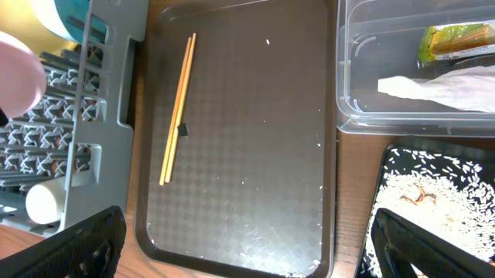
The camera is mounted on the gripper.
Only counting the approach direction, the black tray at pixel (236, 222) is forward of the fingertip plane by 20 centimeters.
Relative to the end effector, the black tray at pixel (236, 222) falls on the left.
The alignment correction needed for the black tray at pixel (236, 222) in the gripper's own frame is 1 centimeter to the left and 18 centimeters down.
